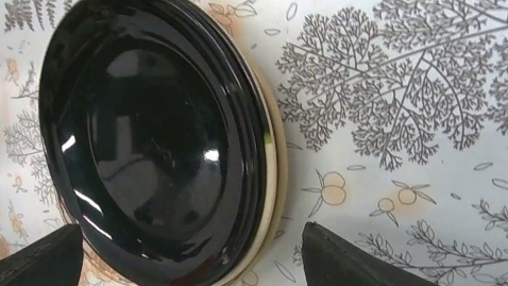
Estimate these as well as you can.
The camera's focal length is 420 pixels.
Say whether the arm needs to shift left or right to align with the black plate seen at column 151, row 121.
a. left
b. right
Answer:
a. left
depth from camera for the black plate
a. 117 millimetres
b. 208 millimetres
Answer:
b. 208 millimetres
